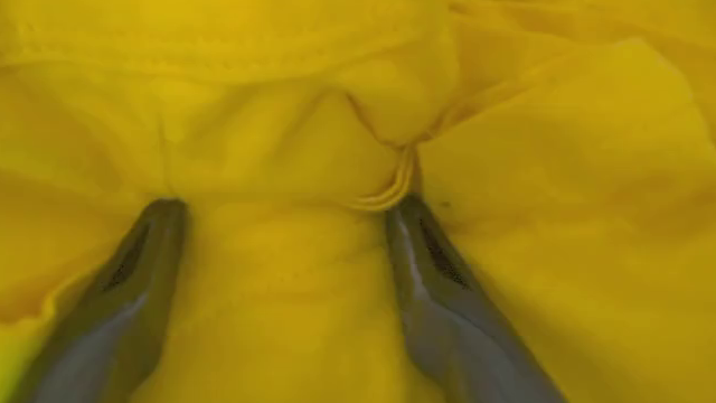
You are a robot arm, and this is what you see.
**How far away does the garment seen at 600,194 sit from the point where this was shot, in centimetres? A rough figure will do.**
10 centimetres

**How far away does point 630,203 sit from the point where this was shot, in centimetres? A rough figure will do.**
10 centimetres

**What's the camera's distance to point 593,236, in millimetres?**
101 millimetres

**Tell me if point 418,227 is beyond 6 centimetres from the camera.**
yes

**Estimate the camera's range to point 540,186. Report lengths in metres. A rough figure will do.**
0.10 metres

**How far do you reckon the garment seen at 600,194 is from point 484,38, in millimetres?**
34 millimetres

